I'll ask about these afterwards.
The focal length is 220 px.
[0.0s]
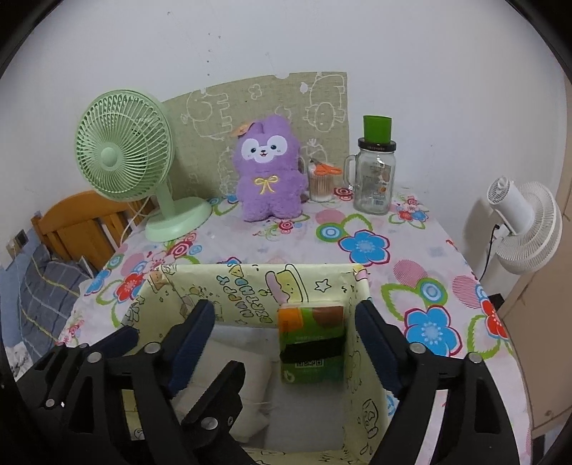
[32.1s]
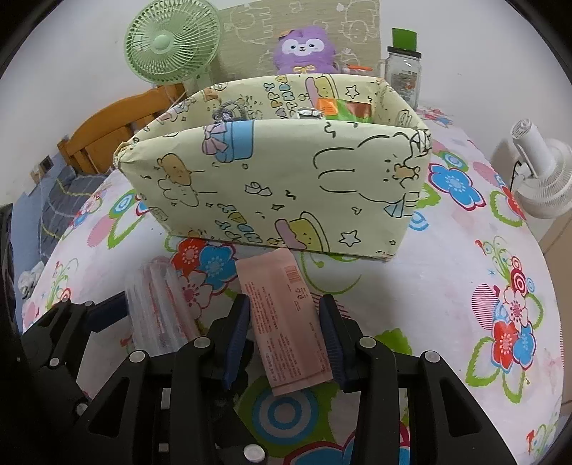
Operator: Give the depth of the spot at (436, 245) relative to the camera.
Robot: 149 millimetres
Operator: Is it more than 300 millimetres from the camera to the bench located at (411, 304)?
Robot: No
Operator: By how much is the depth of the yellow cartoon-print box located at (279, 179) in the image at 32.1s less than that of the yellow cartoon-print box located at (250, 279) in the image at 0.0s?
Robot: 78 millimetres
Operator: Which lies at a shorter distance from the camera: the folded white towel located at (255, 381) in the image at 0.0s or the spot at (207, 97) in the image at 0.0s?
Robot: The folded white towel located at (255, 381) in the image at 0.0s
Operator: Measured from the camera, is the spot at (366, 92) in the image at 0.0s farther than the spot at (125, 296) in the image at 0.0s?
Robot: Yes
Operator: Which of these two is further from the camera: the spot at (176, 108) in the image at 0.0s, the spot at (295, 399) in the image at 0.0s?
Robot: The spot at (176, 108) in the image at 0.0s
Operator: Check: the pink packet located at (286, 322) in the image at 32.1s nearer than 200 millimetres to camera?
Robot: Yes
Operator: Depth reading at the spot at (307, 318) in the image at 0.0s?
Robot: 166 millimetres
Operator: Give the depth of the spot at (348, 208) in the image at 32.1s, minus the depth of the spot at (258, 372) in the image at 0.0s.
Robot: -57 millimetres
